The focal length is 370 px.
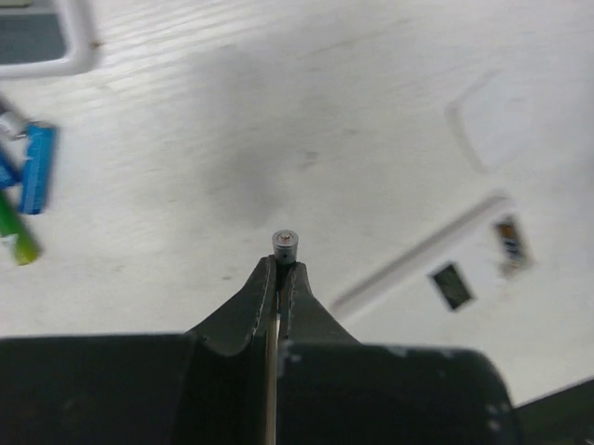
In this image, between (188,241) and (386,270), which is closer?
(188,241)

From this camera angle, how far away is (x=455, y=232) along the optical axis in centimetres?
22.5

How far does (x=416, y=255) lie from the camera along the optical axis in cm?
23.2

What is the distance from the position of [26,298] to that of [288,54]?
188 millimetres

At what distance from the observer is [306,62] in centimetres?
17.7

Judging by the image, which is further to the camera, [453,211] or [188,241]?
[453,211]

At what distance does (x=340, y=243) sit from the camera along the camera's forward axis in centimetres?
21.9

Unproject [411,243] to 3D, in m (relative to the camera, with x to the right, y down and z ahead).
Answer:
(0.071, 0.013, 0.228)

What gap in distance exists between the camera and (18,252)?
0.583 feet

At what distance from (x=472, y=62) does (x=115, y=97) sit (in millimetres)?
179

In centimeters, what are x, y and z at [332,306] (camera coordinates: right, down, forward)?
(2.3, 5.4, 23.5)

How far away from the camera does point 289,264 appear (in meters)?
0.136

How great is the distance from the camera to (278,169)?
195 mm

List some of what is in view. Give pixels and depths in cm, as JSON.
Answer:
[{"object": "spare batteries", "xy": [34, 167], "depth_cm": 16.5}, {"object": "tiny battery", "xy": [285, 241], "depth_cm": 13.8}]

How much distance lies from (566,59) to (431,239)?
122 mm

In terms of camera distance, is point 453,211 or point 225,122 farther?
point 453,211

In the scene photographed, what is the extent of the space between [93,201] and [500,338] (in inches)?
11.44

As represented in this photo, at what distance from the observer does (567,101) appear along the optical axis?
8.31 inches
